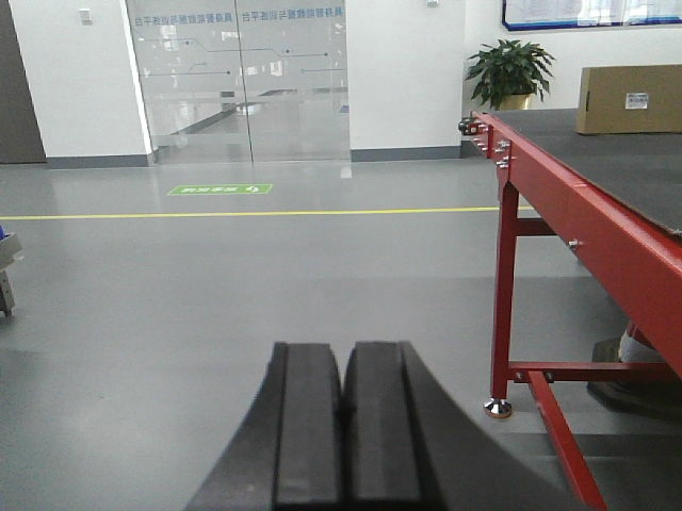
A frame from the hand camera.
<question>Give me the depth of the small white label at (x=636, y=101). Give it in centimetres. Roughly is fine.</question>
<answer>Around 124 centimetres.</answer>
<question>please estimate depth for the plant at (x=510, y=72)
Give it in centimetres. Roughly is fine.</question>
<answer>Around 401 centimetres.</answer>
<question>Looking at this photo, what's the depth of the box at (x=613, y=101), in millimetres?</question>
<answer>Around 1245 millimetres.</answer>
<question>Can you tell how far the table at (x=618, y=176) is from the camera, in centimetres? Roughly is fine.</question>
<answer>Around 88 centimetres.</answer>
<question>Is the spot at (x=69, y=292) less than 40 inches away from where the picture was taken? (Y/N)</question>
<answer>N.</answer>
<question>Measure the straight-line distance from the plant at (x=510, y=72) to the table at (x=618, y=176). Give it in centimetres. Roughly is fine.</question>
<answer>Around 343 centimetres.</answer>
